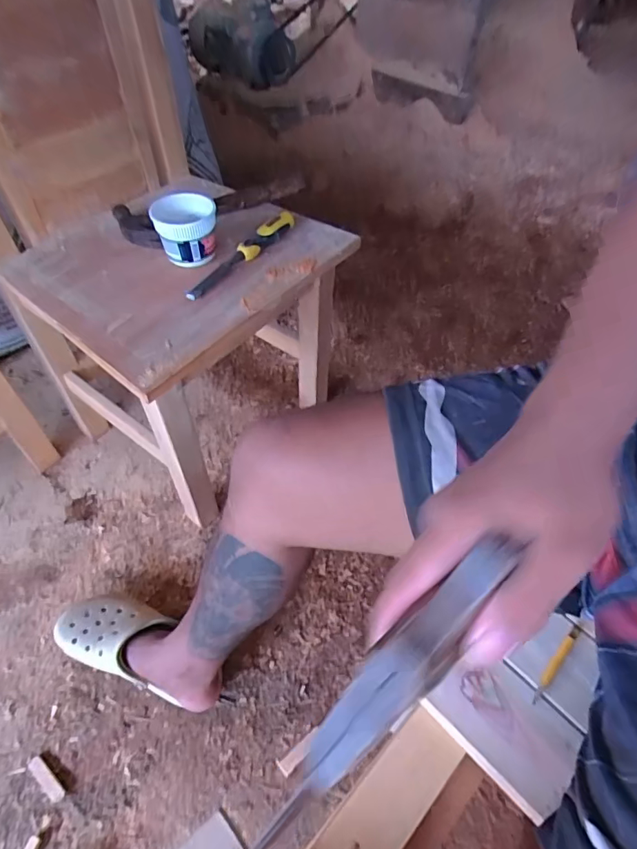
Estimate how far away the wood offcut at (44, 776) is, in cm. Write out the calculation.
Edge pixels: (30, 760), (61, 801)
Physical span ≈ 7.5 cm
Span in the image = √((61 − 30)² + (801 − 760)²) = 51 px
Focal length ≈ 480 px
Depth = focal length × physical span ÷ span in the image = 480 × 7.5 ÷ 51 = 70.6 cm
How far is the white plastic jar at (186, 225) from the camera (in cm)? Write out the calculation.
Edge pixels: (182, 192), (182, 267)
Physical span ≈ 11.6 cm
Span in the image = 267 − 192 = 75 px
Depth = focal length × physical span ÷ span in the image = 480 × 11.6 ÷ 75 = 74.2 cm
